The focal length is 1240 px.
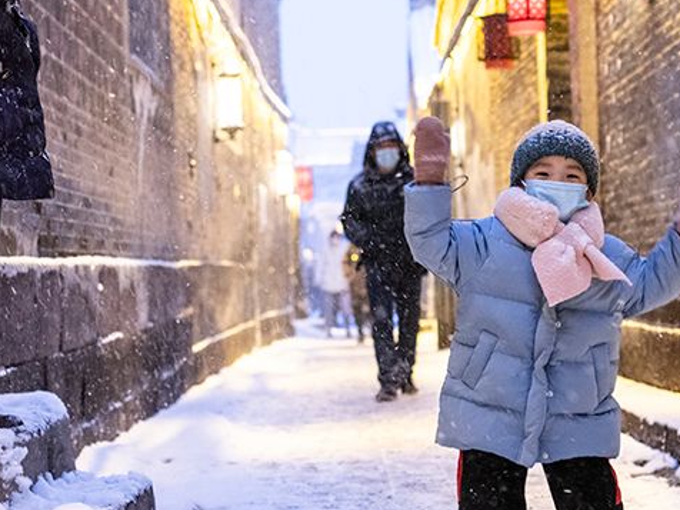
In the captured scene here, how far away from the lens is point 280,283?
25.5 meters

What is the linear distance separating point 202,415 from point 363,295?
944 cm

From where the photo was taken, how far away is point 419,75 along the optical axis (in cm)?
3080

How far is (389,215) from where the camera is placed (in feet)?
30.0

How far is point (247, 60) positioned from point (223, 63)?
12.3 ft

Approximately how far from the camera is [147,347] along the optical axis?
853cm

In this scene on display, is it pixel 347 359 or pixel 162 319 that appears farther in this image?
pixel 347 359

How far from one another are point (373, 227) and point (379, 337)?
819mm

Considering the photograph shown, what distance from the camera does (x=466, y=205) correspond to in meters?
19.9

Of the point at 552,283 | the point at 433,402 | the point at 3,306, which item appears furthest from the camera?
the point at 433,402

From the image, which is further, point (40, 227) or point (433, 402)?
point (433, 402)

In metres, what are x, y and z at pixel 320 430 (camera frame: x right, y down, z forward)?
(-0.12, 1.08, 7.72)

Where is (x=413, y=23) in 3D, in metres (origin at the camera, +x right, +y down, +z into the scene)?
(2.05, -6.44, 34.35)

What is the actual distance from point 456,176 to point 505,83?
569cm

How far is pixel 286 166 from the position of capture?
2734 cm

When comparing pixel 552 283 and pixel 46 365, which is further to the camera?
pixel 46 365

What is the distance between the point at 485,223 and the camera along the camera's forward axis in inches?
142

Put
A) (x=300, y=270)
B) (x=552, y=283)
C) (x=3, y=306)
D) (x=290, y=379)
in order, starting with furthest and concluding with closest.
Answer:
(x=300, y=270) → (x=290, y=379) → (x=3, y=306) → (x=552, y=283)

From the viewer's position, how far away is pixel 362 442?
7140mm

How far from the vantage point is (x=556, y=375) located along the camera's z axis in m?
3.44

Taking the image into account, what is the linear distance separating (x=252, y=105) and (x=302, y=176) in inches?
859

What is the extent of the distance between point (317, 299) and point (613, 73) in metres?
26.5

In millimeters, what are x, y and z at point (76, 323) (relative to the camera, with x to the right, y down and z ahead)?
(-1336, 346, 6386)
